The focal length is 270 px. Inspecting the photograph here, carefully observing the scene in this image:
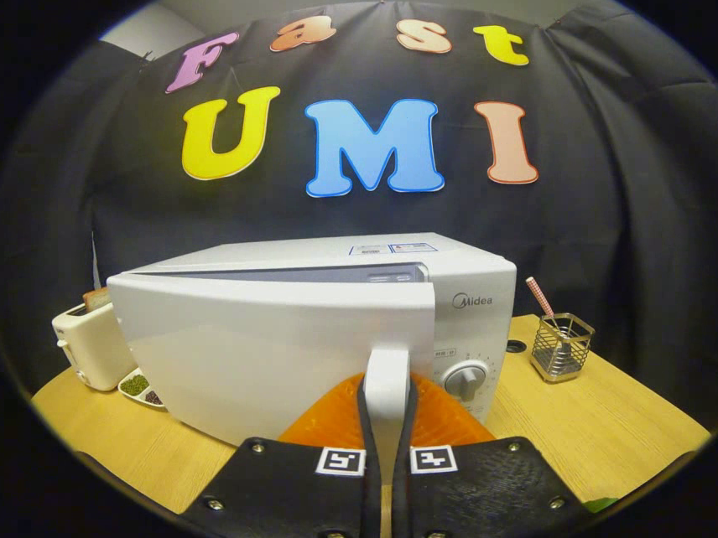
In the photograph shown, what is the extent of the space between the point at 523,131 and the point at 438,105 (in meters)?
0.244

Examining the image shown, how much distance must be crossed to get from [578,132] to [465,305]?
0.764m

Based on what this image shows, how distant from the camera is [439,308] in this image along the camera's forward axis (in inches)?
7.61

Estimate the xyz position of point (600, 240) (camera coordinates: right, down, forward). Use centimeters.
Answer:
(62.6, -8.9, 51.1)

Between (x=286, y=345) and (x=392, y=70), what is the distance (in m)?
0.784

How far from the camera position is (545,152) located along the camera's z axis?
1.761 ft

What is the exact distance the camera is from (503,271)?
183mm

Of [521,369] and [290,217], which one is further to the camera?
[290,217]

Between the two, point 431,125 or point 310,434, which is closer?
point 310,434

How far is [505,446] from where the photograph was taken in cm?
6.1

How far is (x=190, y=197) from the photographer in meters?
0.629

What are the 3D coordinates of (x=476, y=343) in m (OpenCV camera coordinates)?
(0.094, 0.069, 0.200)

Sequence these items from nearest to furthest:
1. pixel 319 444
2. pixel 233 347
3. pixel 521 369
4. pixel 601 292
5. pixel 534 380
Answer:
1. pixel 319 444
2. pixel 233 347
3. pixel 534 380
4. pixel 521 369
5. pixel 601 292

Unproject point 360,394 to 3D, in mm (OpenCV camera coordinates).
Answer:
(-1, 67, 116)

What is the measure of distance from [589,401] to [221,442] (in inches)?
19.85

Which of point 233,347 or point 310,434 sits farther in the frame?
point 233,347

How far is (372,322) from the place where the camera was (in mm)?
137

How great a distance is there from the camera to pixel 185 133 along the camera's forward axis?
59.5 cm

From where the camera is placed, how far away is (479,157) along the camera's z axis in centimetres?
57.7

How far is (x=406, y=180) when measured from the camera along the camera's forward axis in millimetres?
602

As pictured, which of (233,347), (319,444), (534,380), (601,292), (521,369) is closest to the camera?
(319,444)

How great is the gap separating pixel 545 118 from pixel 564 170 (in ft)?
0.613

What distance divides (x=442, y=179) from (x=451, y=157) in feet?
0.239
